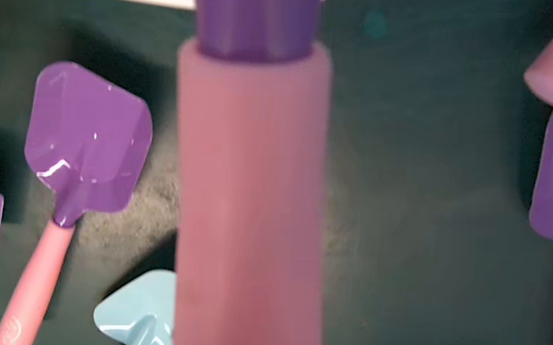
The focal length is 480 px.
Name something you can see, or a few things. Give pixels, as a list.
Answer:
- purple pink-handled plastic shovel (249, 237)

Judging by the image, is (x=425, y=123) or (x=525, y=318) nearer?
(x=425, y=123)

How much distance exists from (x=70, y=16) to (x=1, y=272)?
0.586ft

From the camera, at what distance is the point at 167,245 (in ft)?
1.005

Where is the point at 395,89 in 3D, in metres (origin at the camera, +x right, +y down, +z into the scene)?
(0.060, -0.041, 0.263)

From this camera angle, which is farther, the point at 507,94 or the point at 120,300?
the point at 120,300

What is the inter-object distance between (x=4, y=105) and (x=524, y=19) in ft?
0.927

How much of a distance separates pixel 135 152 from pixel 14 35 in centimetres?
9.2

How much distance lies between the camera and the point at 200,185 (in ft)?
0.197

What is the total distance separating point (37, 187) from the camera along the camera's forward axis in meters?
0.292

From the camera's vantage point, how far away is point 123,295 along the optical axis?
0.307 m

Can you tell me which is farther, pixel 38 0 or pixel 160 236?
pixel 160 236

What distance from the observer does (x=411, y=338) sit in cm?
32.7

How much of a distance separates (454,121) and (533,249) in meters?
0.090

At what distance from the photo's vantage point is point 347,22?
0.250 metres

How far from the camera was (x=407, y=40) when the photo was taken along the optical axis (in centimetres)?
25.3

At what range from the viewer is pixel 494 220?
0.957ft

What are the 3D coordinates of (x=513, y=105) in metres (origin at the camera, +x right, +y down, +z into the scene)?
(0.120, -0.033, 0.265)
